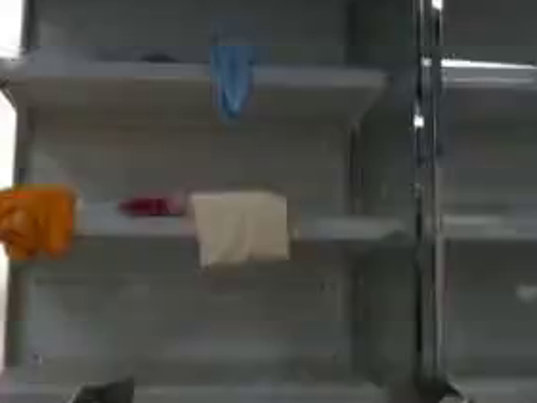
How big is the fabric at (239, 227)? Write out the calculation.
Physical size ≈ 19.8 cm
Edges: (195, 230), (288, 225)
Size in the image = sqrt((288 - 195)^2 + (230 - 225)^2) = 93 px
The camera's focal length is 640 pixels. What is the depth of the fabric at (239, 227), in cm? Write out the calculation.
Depth = focal length * physical size / size in the image = 640 * 19.8 / 93 = 136.3 cm
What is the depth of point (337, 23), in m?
1.782
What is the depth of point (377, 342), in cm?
153.5
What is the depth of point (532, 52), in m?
1.510
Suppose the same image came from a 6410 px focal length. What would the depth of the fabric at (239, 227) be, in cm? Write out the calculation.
Depth = focal length * physical size / size in the image = 6410 * 19.8 / 93 = 1364.7 cm
